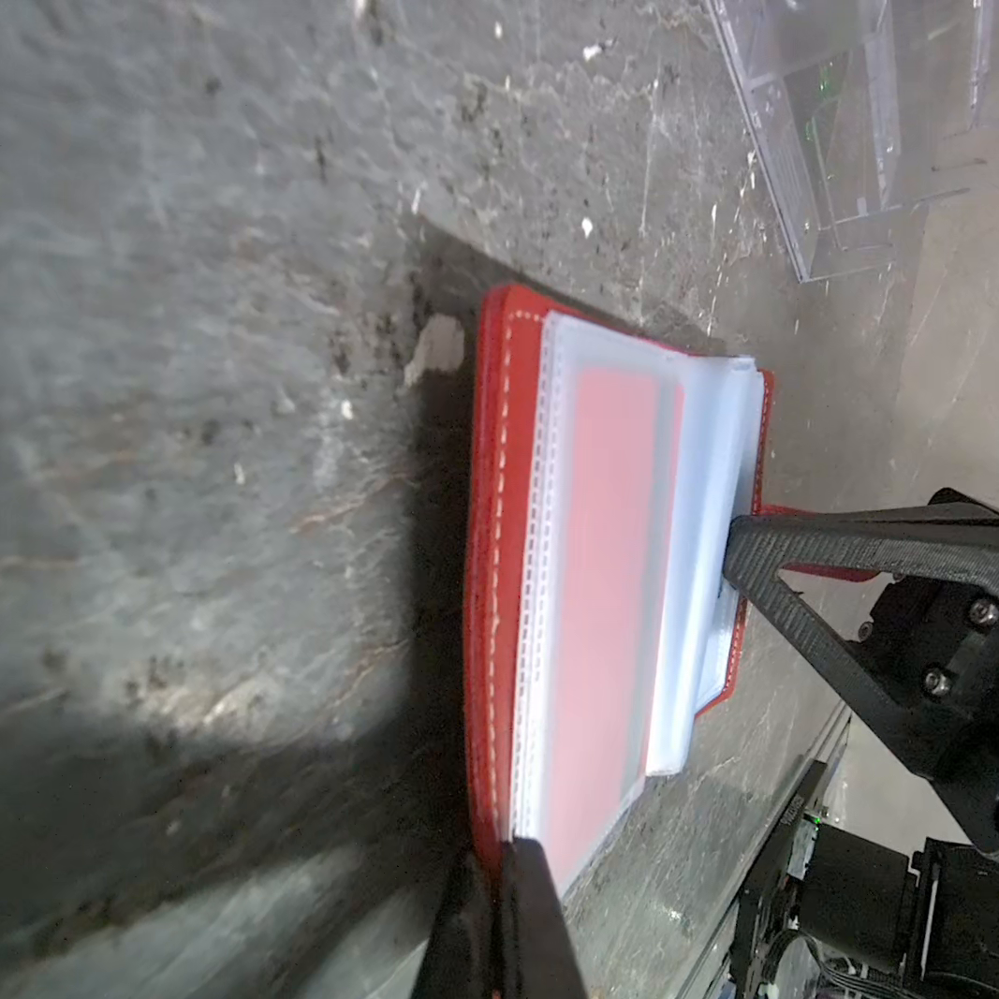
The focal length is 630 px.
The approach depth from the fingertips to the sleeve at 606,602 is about 1.4 in.
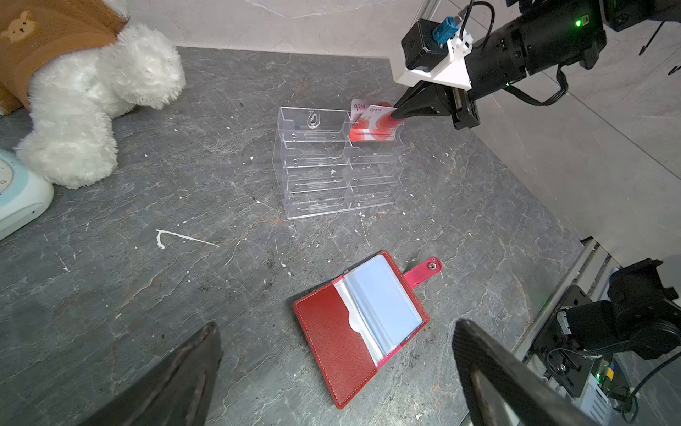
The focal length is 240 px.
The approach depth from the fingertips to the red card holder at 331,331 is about 4.6 in.
